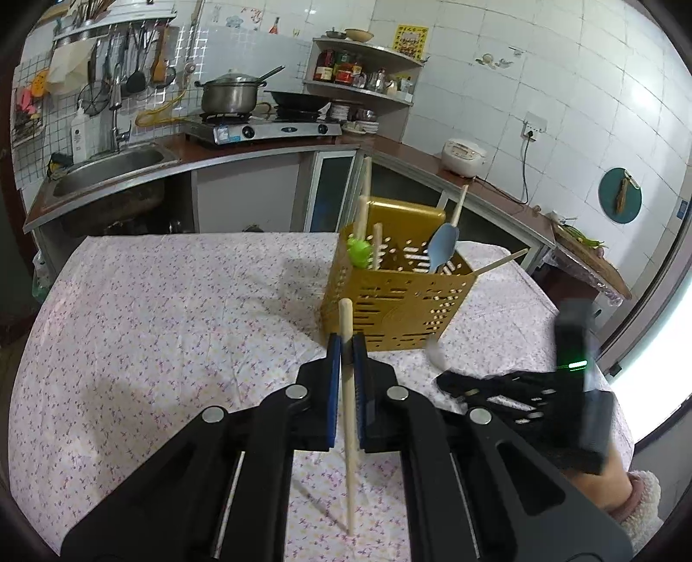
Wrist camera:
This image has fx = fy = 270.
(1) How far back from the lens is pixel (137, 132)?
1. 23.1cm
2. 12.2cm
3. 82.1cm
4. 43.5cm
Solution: 3.
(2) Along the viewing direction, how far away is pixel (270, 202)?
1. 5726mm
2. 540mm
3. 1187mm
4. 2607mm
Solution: 3.
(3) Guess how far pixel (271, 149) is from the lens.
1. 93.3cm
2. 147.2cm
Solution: 1.
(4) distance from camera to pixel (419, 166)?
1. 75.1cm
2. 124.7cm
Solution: 2.
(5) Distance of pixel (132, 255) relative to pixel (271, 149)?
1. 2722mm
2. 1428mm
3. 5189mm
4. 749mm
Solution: 4.
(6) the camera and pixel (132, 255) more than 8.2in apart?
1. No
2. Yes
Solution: 2.
